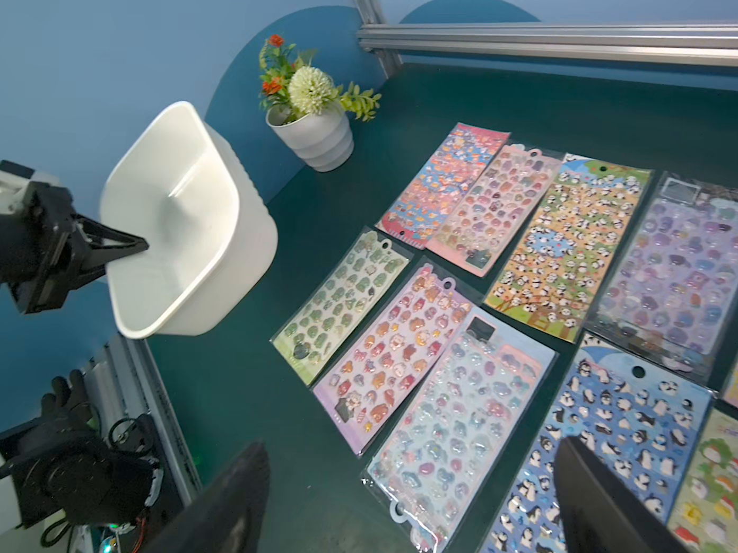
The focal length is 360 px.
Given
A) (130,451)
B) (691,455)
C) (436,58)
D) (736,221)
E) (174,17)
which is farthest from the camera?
(436,58)

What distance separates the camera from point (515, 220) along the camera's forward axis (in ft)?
1.422

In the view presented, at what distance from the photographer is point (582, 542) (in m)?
0.085

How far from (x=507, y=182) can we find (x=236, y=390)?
44.9cm

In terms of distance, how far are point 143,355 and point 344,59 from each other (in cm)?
63.7

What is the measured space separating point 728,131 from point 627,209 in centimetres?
14.5

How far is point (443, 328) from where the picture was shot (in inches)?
15.84

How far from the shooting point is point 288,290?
55.3 centimetres

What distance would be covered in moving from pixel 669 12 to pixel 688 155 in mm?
165

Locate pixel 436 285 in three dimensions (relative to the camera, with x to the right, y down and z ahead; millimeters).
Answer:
(86, 9, 436)

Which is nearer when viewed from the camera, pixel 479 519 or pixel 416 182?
pixel 479 519

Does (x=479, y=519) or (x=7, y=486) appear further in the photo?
(x=7, y=486)

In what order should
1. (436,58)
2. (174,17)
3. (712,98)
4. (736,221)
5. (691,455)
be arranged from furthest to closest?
1. (436,58)
2. (174,17)
3. (712,98)
4. (736,221)
5. (691,455)

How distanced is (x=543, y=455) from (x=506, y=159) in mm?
360

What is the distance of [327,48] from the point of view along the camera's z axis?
2.312 ft

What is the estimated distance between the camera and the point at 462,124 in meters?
0.581

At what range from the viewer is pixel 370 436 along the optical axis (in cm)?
37.6

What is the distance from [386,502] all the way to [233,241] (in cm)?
25.9

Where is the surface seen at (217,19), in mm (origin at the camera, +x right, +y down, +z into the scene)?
(-245, -391, 591)

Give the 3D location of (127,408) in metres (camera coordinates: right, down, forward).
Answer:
(-0.359, 0.183, 0.572)

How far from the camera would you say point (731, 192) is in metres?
0.333

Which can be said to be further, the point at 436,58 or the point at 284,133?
the point at 436,58

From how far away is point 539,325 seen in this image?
1.164 ft
